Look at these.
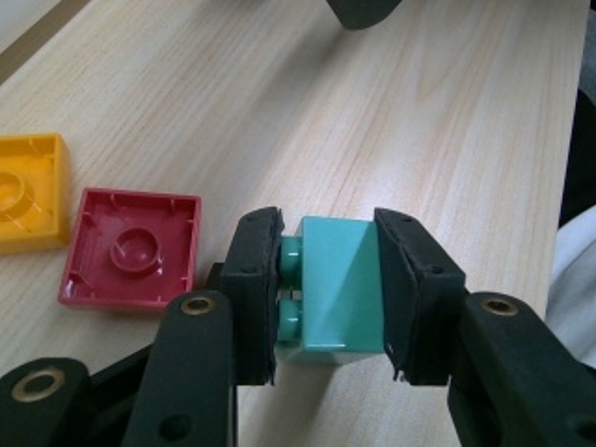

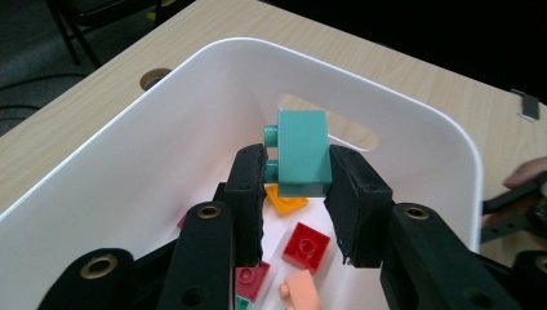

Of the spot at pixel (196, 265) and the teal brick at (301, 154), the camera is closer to the spot at pixel (196, 265).
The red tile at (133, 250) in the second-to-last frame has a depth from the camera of 11.0 centimetres.
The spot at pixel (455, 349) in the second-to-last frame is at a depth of 7.0 centimetres.
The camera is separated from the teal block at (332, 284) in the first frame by 8.2 centimetres.
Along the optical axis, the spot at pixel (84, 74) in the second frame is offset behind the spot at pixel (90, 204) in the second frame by 114.3 centimetres.
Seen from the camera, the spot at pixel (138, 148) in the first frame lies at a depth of 13.2 centimetres.
